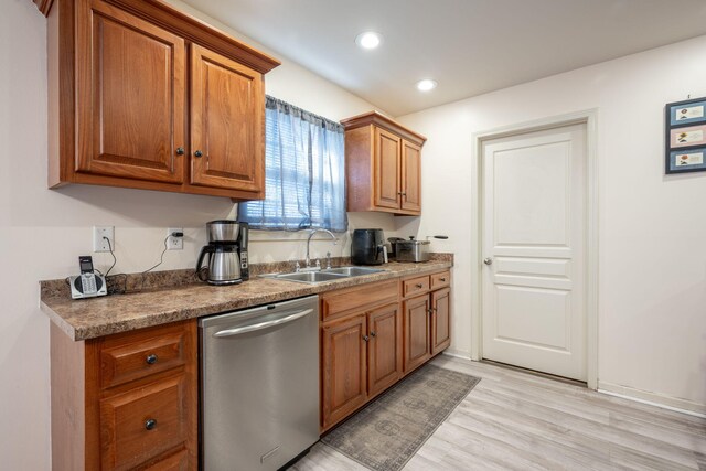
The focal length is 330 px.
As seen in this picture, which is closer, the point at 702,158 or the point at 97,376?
the point at 97,376

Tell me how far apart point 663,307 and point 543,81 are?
78.3 inches

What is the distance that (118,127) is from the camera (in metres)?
1.37

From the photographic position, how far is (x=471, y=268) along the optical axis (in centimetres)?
316

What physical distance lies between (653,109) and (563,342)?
1910mm

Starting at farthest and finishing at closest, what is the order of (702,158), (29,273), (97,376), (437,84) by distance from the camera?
1. (437,84)
2. (702,158)
3. (29,273)
4. (97,376)

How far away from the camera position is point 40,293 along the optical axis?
1411 millimetres

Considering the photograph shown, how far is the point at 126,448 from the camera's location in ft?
3.57

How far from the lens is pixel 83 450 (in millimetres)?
1013

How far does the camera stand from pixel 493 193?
10.3 feet

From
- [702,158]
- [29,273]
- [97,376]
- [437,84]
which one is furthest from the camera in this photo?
[437,84]

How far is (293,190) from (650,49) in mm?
2777

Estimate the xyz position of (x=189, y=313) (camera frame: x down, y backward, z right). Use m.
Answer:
(0.30, -1.23, -0.62)

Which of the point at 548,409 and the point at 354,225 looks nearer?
the point at 548,409

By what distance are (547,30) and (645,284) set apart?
1912 millimetres

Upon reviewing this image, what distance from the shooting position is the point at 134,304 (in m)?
1.29

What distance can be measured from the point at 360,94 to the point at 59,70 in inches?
90.6

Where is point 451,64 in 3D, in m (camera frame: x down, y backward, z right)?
(-1.34, -2.56, 0.78)

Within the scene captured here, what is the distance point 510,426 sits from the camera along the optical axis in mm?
2057

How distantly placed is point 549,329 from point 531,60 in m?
2.23

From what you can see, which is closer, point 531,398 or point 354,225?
point 531,398

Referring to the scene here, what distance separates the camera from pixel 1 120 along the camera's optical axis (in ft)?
4.44

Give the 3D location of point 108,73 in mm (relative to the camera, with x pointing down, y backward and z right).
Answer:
(-669, -1341, -1008)
